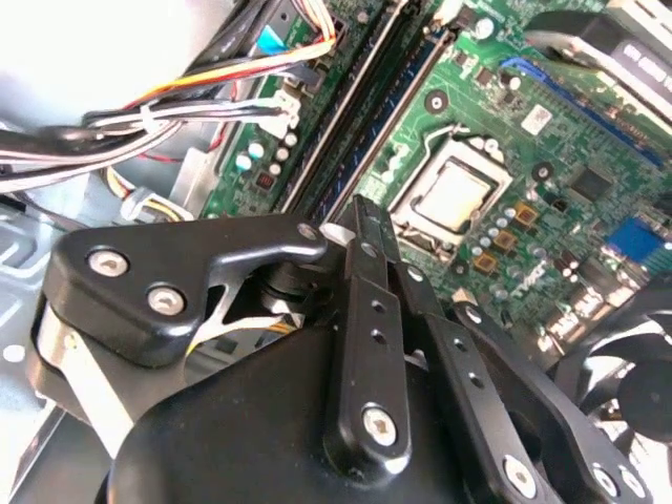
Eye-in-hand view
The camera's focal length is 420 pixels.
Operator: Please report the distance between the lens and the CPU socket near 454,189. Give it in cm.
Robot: Approximately 23.1cm.
